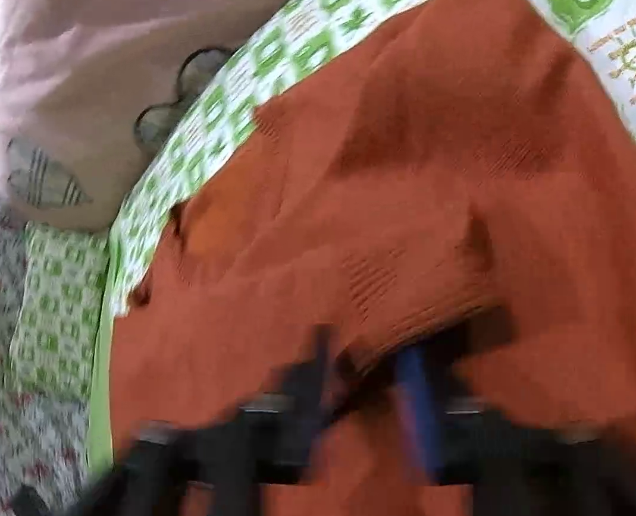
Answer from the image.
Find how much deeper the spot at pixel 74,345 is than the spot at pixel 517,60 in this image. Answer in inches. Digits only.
18.8
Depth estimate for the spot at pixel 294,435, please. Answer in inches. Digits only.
2.9
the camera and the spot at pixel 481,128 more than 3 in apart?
Yes.
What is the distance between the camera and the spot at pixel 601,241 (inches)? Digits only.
3.3
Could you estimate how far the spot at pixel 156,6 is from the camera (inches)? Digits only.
10.3
